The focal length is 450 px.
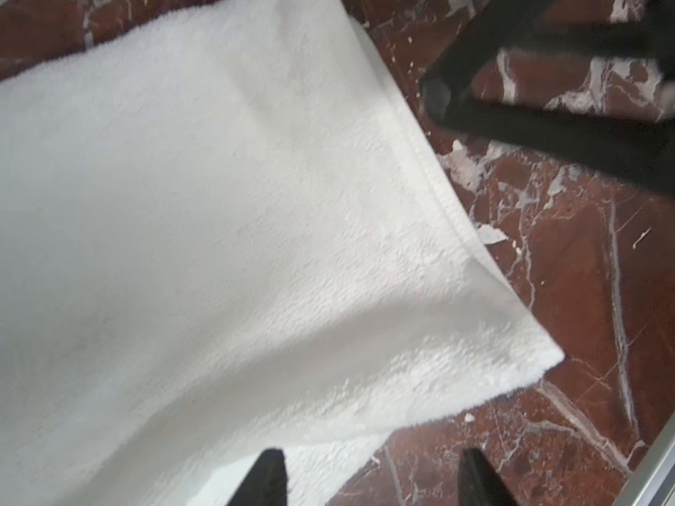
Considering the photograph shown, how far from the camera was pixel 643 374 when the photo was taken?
0.240 meters

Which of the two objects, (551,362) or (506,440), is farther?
(506,440)

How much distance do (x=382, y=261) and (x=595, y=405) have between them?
0.481 feet

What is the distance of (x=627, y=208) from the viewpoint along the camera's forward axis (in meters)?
0.237

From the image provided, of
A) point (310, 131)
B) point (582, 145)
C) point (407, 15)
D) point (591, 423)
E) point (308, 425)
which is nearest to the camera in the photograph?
point (582, 145)

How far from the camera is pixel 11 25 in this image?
0.158m

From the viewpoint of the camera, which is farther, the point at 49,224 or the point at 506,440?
the point at 506,440

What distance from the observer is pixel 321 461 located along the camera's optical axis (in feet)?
0.569

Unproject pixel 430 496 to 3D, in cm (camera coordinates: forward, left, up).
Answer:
(20.5, -4.2, -10.0)

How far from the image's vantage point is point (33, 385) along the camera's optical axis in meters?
0.161

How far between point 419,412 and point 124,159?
131 millimetres

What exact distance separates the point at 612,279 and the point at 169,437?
22.1 cm

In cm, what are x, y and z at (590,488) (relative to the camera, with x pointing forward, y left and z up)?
(23.1, -13.1, -11.2)

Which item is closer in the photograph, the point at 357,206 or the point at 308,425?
the point at 308,425

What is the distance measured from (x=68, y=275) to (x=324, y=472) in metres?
0.112

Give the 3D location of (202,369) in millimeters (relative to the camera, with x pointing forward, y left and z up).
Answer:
(168, 47, -38)

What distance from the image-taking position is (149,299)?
169 mm

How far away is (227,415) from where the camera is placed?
0.158 metres

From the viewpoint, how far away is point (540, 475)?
0.222 meters

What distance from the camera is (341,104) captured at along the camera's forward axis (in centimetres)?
17.1

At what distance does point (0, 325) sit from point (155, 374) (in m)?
0.050

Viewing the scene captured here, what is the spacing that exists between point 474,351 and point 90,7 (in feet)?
0.585

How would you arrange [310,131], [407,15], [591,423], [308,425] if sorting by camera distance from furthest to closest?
[591,423] → [407,15] → [310,131] → [308,425]
